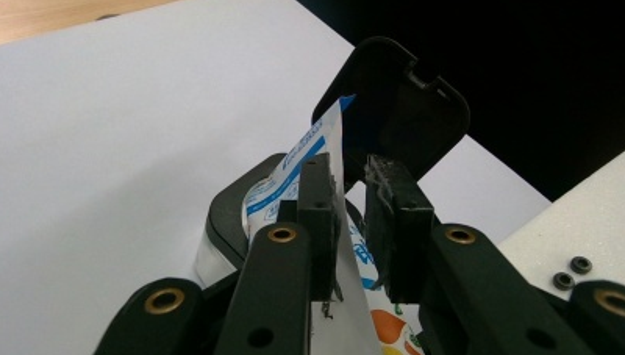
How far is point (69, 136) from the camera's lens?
0.250 m

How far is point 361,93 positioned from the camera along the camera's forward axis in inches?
7.51

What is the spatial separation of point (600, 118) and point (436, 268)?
561mm

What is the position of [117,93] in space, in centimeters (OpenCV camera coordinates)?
(-16.4, -7.1, 28.7)

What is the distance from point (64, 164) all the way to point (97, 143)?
0.089 ft

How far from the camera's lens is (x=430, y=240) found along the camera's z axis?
7.7 centimetres

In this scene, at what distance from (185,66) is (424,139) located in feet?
0.831

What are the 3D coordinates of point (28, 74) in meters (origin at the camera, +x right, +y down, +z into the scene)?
(-0.222, -0.081, 0.266)

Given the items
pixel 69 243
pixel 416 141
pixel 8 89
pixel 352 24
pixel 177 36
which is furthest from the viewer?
pixel 352 24

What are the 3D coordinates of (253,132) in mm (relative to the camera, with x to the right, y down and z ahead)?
(-54, -42, 317)

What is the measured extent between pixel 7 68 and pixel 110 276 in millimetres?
190

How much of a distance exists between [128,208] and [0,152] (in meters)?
0.089

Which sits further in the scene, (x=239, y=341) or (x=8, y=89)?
(x=8, y=89)

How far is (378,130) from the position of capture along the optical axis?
19.3 centimetres

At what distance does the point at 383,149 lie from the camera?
0.195 metres

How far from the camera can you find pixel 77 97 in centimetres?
27.0

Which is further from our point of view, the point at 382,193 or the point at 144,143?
the point at 144,143

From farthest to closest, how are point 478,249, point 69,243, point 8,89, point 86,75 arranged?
1. point 86,75
2. point 8,89
3. point 69,243
4. point 478,249

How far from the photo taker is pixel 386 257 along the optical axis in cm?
8.7

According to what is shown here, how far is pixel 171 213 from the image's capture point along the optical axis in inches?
9.67

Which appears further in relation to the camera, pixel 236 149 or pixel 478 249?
pixel 236 149

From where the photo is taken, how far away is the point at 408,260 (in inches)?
3.27

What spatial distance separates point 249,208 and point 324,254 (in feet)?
0.327
